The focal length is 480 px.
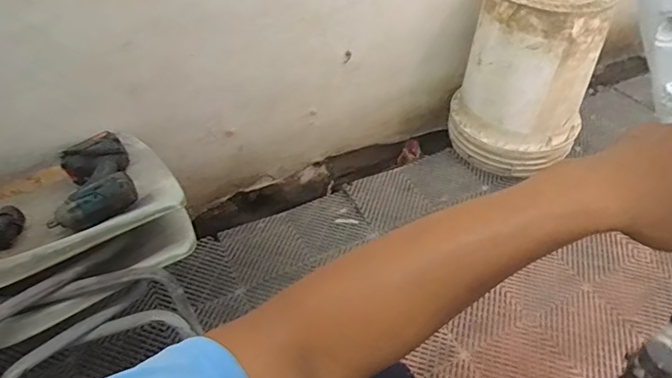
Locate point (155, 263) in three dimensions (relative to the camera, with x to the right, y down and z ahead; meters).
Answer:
(-0.307, 0.127, 0.813)

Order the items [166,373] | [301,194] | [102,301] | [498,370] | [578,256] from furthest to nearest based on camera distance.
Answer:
[301,194], [578,256], [498,370], [102,301], [166,373]

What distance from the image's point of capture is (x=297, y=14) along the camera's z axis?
1198 millimetres

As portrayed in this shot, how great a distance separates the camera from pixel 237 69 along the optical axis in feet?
4.012

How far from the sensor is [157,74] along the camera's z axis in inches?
44.52

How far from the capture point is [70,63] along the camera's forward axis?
3.311ft

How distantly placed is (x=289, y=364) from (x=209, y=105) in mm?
1030

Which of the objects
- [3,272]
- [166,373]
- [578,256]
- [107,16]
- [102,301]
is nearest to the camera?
[166,373]

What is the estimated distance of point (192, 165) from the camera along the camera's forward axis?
131.4 cm

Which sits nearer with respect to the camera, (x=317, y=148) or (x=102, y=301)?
(x=102, y=301)

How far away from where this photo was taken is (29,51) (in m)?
0.938

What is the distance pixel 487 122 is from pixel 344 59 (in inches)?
18.38

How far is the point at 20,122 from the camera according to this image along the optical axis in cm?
107.8

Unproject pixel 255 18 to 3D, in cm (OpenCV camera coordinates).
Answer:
(-19.4, -41.4, 116.0)

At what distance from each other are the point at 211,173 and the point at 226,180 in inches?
2.42

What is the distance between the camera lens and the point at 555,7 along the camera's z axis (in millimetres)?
1198

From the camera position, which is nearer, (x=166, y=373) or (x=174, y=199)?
(x=166, y=373)

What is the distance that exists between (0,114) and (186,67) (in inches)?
16.01

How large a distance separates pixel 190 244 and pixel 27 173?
1.403 ft

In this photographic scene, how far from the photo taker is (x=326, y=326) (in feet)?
1.077

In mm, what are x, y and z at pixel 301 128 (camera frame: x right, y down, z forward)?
(-104, -181, 1428)

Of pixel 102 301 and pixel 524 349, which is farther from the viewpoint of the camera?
pixel 524 349

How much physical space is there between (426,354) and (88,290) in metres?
0.724
